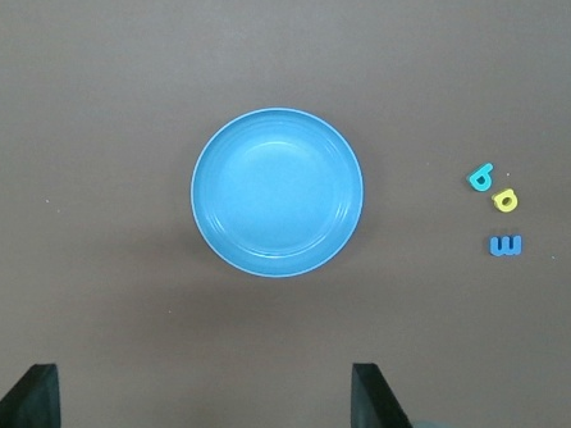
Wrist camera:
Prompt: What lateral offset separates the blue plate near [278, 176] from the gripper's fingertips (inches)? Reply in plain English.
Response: The TCP must translate sideways to align with the blue plate near [278, 176], by 2.2 in right.

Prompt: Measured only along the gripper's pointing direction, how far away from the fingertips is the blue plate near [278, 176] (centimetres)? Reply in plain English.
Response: Along the gripper's pointing direction, the blue plate near [278, 176] lies ahead of the fingertips by 42.8 cm.

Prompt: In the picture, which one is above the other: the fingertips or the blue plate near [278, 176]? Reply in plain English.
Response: In the picture, the blue plate near [278, 176] is above the fingertips.

